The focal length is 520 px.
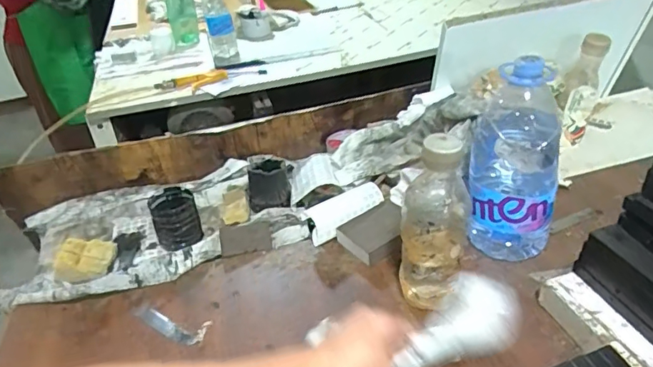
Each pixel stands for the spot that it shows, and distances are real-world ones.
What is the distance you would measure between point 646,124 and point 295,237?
2.174ft

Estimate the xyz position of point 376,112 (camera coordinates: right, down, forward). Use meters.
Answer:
(0.089, -0.126, 0.913)

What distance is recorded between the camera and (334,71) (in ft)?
4.122

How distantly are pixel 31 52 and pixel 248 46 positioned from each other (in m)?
1.211

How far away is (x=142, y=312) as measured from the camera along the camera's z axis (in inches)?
25.01

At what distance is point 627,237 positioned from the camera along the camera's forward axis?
1.608 feet

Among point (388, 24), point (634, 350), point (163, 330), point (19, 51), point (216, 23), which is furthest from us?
point (19, 51)

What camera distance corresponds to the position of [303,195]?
0.762 meters

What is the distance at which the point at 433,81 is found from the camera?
86.0 cm

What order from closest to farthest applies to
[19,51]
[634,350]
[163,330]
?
[634,350] → [163,330] → [19,51]

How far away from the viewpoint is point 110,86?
4.280 ft

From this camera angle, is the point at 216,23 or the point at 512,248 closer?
the point at 512,248

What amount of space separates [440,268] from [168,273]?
352mm

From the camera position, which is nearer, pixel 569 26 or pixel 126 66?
pixel 569 26

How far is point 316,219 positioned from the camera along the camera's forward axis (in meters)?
0.692

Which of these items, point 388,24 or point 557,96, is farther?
point 388,24

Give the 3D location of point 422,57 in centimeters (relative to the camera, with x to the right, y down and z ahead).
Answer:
(23.9, -31.3, 127.9)

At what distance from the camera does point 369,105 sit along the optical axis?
0.906 m

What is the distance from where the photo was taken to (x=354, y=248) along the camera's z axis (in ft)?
2.295

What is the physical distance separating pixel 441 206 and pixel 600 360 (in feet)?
0.665

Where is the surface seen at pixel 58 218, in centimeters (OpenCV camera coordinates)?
(-43.4, 5.6, 83.6)

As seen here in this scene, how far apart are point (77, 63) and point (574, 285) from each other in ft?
6.585

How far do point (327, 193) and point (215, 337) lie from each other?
26.6cm
